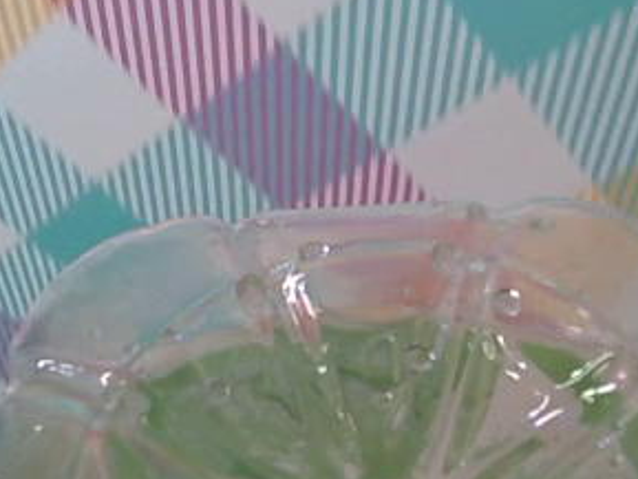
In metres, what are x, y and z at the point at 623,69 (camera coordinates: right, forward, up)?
(0.159, 0.441, 0.089)

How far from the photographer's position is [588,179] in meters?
0.492

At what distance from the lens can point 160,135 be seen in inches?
21.17

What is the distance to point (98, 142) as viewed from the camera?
21.69 inches

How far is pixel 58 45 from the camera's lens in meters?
0.507

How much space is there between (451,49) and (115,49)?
7.40 inches

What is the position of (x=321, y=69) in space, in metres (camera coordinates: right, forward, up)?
(0.002, 0.481, 0.093)

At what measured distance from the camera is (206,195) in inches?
22.18

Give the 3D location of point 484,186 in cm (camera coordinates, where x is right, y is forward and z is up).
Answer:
(9.9, 51.1, 3.1)

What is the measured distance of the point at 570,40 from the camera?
437mm

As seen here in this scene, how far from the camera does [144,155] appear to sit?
0.550 metres

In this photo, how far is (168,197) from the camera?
1.878 ft

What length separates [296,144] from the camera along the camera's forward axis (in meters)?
0.520
